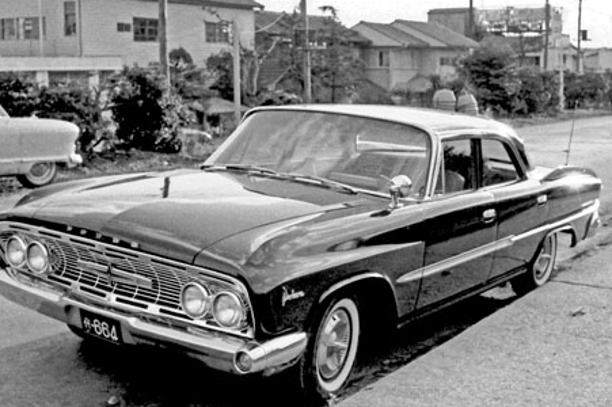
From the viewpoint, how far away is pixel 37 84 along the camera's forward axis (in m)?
15.1

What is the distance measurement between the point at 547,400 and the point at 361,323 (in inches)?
40.1

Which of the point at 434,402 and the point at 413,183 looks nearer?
the point at 434,402

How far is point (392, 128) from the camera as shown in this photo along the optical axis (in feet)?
17.4

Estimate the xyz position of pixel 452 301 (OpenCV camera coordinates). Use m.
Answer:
(0.87, 0.59, 5.39)

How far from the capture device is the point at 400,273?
4693 millimetres

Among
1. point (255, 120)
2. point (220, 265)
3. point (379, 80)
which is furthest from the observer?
point (379, 80)

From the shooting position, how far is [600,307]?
594 cm

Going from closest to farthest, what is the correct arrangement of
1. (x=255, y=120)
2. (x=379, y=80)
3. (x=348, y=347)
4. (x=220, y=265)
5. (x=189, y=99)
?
(x=220, y=265) → (x=348, y=347) → (x=255, y=120) → (x=189, y=99) → (x=379, y=80)

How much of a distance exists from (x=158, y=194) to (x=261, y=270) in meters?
1.06

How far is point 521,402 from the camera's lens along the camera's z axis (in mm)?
4129

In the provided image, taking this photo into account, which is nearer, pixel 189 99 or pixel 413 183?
pixel 413 183

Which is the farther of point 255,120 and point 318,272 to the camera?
point 255,120

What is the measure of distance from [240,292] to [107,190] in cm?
133

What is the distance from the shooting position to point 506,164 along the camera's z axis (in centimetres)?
624

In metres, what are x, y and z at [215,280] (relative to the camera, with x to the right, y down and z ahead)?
(-0.39, 0.33, 3.88)

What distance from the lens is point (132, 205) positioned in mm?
4389

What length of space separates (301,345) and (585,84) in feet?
165

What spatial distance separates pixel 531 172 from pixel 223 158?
90.8 inches

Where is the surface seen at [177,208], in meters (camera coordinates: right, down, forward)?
(-0.63, 0.02, 4.34)

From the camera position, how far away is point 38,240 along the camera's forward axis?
4.51 metres

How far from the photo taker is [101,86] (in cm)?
1625

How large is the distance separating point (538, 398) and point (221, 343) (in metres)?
1.50
